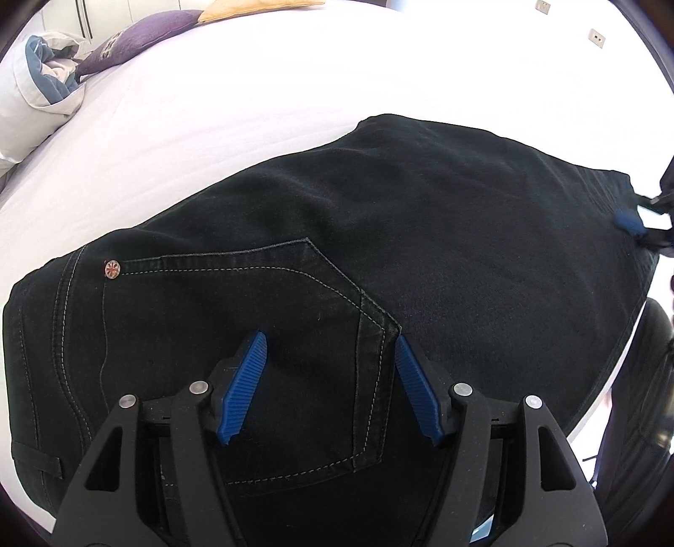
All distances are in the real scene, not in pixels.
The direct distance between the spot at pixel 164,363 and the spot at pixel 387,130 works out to 0.242 m.
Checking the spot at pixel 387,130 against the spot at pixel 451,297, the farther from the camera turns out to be the spot at pixel 387,130.
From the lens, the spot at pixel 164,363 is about 0.121 m away.
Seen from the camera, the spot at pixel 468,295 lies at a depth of 0.145 m.
